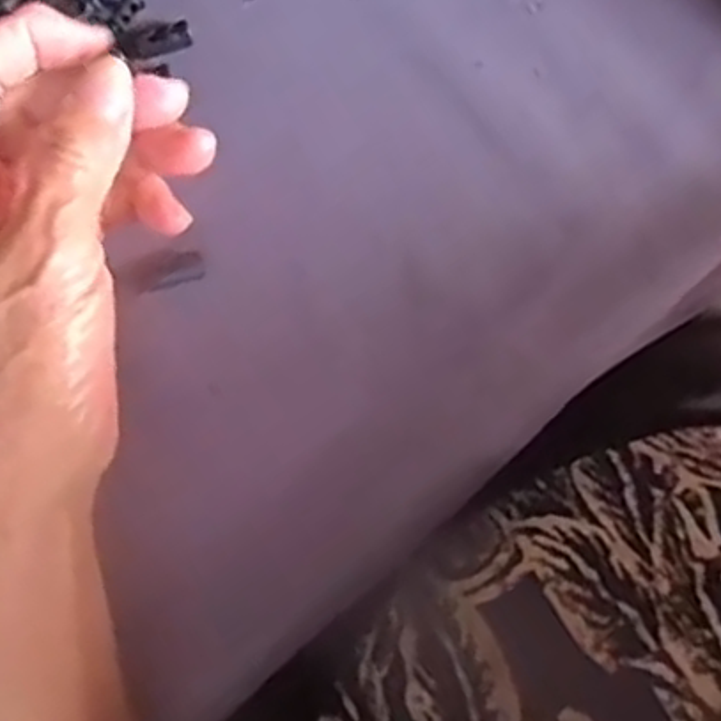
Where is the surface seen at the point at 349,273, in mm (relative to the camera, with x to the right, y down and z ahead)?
(-3, -29, 339)

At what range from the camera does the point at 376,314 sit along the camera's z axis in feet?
1.112

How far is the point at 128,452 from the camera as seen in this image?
330 mm

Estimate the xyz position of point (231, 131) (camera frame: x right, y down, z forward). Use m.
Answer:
(-0.042, -0.075, 0.340)

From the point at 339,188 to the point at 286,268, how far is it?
0.101ft

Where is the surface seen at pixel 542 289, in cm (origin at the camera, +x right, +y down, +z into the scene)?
(5.8, -2.4, 33.8)

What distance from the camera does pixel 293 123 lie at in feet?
1.116

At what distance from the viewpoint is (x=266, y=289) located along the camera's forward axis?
340 mm

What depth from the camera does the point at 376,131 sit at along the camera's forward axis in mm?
341

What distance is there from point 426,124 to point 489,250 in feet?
0.151

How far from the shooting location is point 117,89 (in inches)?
11.04

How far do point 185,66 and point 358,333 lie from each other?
0.105m

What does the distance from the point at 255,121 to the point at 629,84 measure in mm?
123

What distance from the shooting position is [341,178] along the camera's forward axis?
0.340 metres

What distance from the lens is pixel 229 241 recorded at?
0.338 meters

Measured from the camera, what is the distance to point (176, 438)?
33.4 centimetres

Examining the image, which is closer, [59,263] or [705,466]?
[59,263]

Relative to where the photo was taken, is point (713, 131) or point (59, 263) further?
point (713, 131)

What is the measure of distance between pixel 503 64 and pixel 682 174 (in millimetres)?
68

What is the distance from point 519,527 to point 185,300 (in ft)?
0.426
